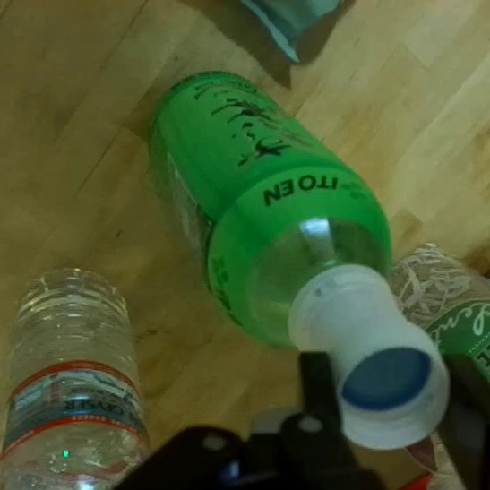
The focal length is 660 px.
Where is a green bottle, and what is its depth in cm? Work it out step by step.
Pixel: (279, 213)
Opposite edges: (237, 323), (370, 191)
Size in the image = √((370 − 237)² + (323 − 191)²) = 187 px
Actual size ≈ 6.0 cm
Distance = focal length × actual size / size in the image = 660 × 6.0 / 187 = 21.2 cm
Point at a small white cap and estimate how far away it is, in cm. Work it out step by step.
Pixel: (351, 325)
Opposite edges: (323, 272), (419, 440)
Size in the image = √((419 − 323)² + (440 − 272)²) = 193 px
Actual size ≈ 5.3 cm
Distance = focal length × actual size / size in the image = 660 × 5.3 / 193 = 18.1 cm
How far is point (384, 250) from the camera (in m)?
0.210
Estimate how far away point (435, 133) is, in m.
0.381
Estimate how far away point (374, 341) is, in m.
0.156
